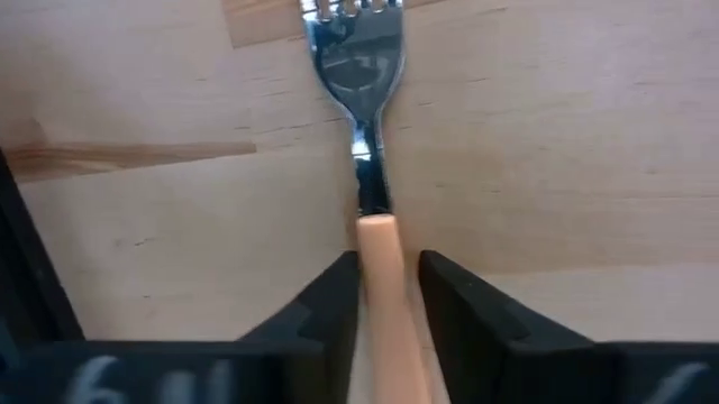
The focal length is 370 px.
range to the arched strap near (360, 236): Not visible
fork pixel: (358, 77)
sensor-to-spot at (409, 130) distance: 9.7 cm
